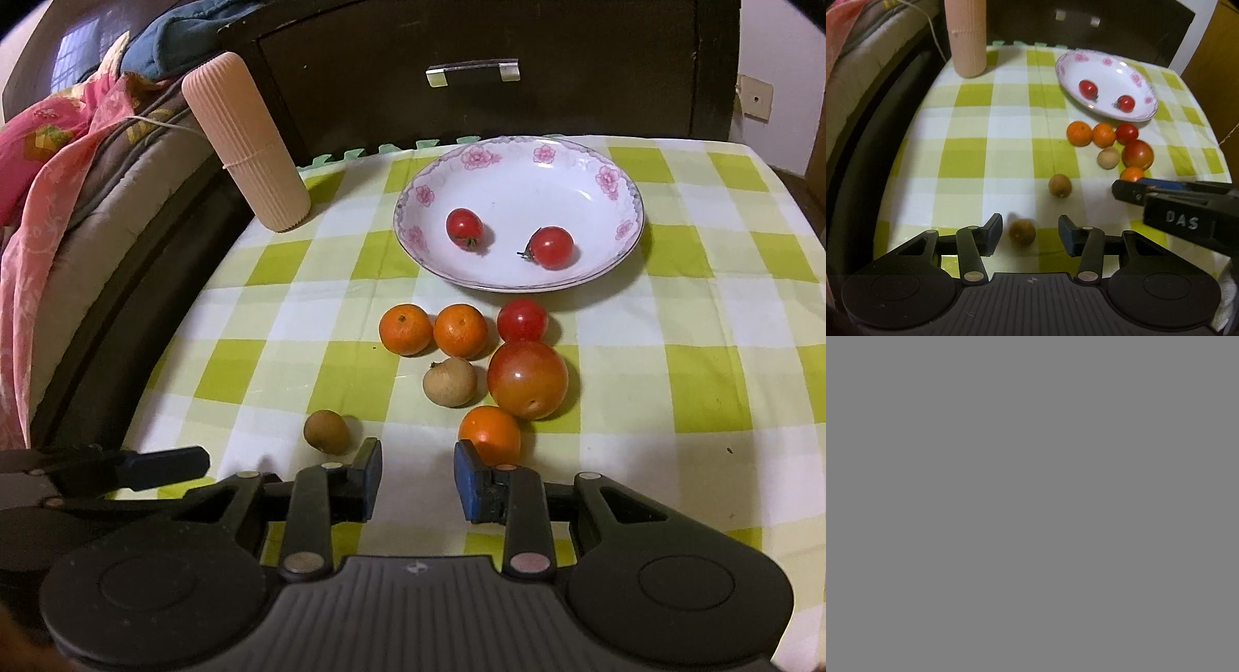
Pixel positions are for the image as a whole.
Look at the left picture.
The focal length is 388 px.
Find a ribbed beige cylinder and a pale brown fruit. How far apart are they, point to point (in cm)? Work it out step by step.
Ribbed beige cylinder: at (248, 144), depth: about 26.5 cm
Pale brown fruit: at (449, 381), depth: about 20.1 cm
Gap across the image: about 24.8 cm
Depth gap = 26.5 - 20.1 = 6.4 cm
Straight-line distance = sqrt(gap across the image^2 + depth gap^2) = sqrt(24.8^2 + 6.4^2) = 25.6 cm
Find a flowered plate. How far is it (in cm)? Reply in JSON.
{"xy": [609, 181], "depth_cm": 24.5}
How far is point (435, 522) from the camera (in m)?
0.185
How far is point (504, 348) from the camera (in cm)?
19.1
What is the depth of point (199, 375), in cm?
27.8
